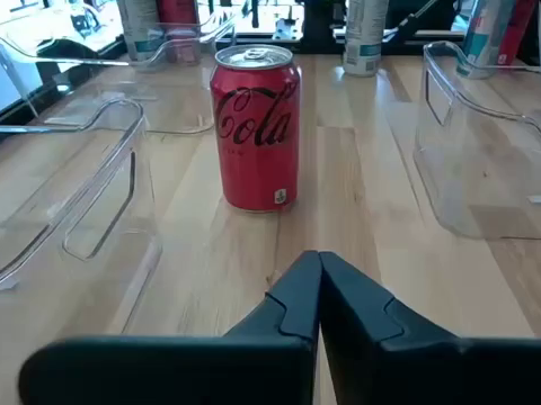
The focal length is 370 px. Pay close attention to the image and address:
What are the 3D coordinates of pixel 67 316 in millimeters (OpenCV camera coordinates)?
(-126, 71, 229)

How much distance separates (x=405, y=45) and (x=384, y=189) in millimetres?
438

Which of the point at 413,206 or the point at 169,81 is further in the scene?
the point at 169,81

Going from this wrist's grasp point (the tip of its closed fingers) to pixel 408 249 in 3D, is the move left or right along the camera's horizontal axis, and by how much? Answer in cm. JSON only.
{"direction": "right", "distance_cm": 8.6}

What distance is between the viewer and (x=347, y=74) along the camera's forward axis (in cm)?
52.0

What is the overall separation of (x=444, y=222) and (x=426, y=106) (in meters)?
0.211

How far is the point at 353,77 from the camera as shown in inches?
20.17

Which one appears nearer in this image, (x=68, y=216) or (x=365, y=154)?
(x=68, y=216)

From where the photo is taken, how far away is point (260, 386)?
3.6cm

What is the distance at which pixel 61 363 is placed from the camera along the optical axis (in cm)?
3.6

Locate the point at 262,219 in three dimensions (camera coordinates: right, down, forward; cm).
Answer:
(-0.6, 1.4, 29.2)

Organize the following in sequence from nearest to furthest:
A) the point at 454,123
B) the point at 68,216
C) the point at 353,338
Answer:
the point at 353,338 < the point at 68,216 < the point at 454,123

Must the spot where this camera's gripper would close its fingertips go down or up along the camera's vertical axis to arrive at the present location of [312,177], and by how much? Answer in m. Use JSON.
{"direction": "up", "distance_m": 0.043}

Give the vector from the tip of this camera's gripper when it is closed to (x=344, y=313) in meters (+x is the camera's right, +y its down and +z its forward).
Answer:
(0.000, 0.002, -0.036)

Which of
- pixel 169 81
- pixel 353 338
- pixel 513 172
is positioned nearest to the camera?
pixel 353 338

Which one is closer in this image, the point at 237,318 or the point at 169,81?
the point at 237,318

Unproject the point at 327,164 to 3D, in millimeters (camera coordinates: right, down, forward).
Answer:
(55, -36, 349)

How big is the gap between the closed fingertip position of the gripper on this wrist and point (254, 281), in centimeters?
14.3

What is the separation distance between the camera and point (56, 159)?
0.369m

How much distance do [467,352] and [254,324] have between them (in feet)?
0.122

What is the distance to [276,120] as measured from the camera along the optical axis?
257 millimetres

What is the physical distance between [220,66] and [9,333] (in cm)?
21.1

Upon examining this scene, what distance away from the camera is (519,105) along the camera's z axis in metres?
0.434

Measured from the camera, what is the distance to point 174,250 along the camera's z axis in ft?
0.886

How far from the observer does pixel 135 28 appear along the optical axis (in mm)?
566

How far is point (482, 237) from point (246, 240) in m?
0.179
